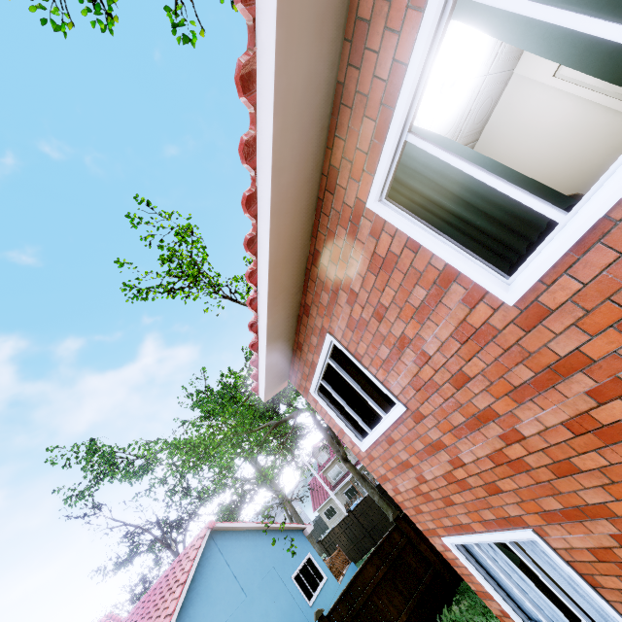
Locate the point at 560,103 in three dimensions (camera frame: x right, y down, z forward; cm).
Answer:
(350, -291, 436)

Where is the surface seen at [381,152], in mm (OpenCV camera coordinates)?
(547, -1233, 2414)

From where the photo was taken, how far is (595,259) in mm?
1741

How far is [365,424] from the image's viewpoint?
204 inches

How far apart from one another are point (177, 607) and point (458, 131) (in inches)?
630

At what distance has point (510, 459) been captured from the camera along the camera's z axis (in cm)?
292

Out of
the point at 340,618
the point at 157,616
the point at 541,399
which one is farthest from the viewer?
the point at 157,616

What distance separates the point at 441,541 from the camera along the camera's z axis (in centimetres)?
479

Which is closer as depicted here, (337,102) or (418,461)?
(337,102)

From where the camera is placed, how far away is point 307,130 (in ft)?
8.30

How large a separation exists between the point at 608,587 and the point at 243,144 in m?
5.00

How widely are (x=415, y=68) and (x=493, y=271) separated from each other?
142cm

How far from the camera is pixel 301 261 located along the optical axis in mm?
3801

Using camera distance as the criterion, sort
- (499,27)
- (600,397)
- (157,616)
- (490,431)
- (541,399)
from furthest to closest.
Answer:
(157,616) → (490,431) → (541,399) → (600,397) → (499,27)

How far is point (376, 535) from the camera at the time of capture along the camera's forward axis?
20016mm

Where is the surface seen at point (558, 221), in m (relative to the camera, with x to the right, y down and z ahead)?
(1.43, -0.52, 1.79)

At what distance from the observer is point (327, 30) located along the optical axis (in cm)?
209

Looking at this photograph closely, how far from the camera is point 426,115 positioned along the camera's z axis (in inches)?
147

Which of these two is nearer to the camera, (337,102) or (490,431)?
(337,102)

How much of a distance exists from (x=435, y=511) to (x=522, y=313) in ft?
12.1

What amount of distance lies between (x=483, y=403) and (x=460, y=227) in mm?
1616

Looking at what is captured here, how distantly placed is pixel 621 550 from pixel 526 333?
6.61 feet
